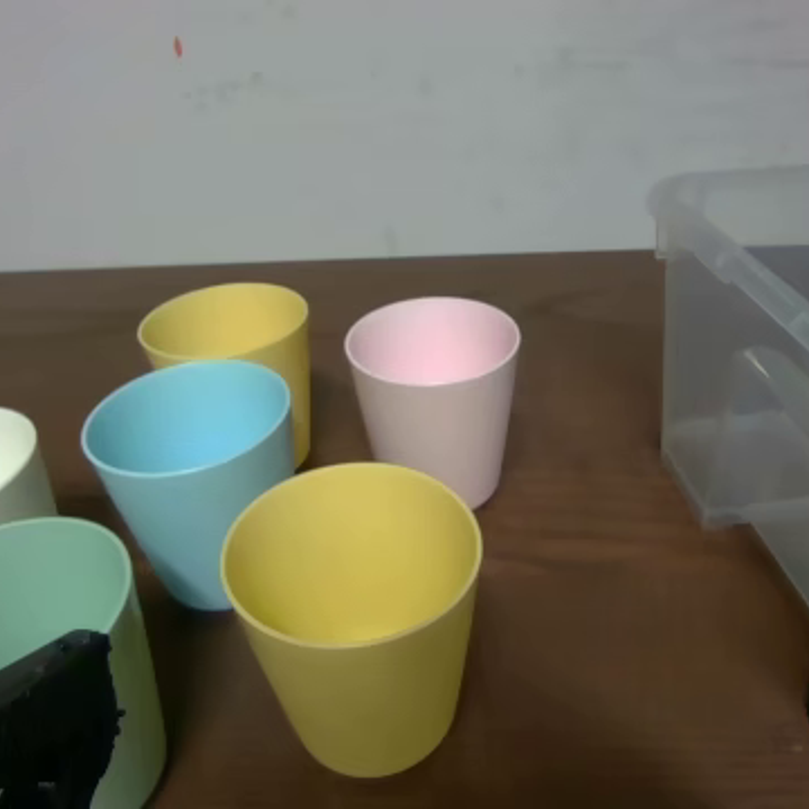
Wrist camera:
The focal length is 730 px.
do i go right to grab the yellow cup located at column 356, row 542? no
How far are you from the green cup located at column 30, row 583? Measure from the fingertips. Tell me briefly. The green cup located at column 30, row 583 is 19.3cm away.
What's the camera's distance to the yellow cup located at column 356, row 542? Tell me briefly. Maybe 25.2cm.
